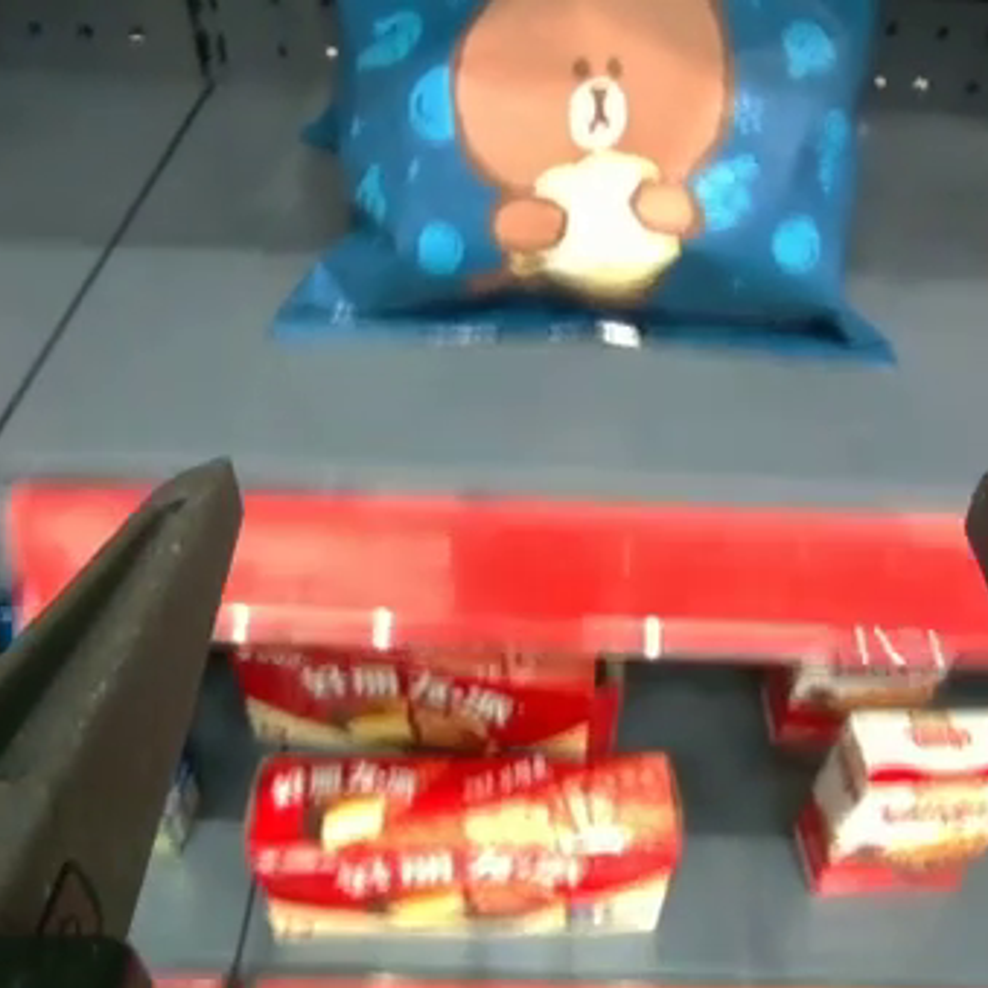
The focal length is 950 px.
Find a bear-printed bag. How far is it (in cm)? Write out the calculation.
Position in the image: (596, 147)
Edges: (348, 180), (855, 180)
Apparent span = 855 - 348 = 507 px
True span ≈ 16.5 cm
Distance = focal length * true span / apparent span = 950 * 16.5 / 507 = 30.9 cm
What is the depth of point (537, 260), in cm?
30.4
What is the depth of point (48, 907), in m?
0.072
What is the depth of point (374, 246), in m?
0.314
